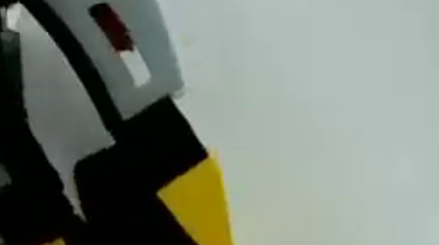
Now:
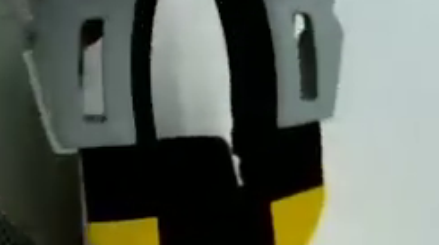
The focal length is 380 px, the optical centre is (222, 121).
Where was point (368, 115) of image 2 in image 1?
[326, 50]
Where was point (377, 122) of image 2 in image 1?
[339, 54]
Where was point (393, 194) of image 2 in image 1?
[375, 128]
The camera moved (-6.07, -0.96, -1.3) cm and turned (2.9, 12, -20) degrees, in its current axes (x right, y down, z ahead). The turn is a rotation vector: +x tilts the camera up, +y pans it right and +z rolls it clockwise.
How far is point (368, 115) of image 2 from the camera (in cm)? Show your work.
In image 1: (326, 50)
Lens distortion: too large to triangulate
Depth ≈ 20.2 cm
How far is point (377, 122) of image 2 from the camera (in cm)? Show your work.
In image 1: (339, 54)
Lens distortion: too large to triangulate
Depth ≈ 20.0 cm
